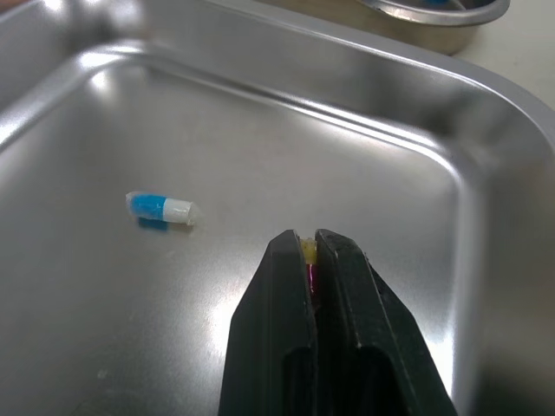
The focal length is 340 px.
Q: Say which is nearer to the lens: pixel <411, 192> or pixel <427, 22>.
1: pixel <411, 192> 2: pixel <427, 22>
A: 1
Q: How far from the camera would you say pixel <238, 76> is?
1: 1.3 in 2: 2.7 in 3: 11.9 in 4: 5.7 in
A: 4
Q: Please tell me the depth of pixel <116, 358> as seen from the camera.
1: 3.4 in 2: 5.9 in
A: 1
